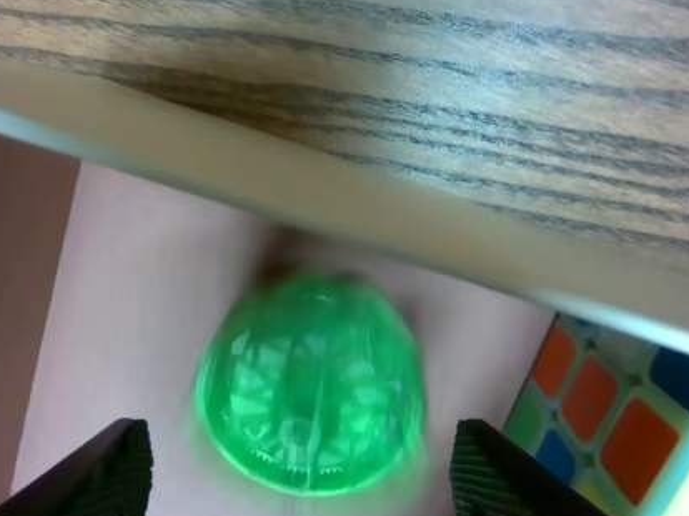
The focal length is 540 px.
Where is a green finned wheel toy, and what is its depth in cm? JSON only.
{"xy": [308, 380], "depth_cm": 12.6}
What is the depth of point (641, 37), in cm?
12.4
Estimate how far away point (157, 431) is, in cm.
15.6
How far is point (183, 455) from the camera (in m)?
0.157
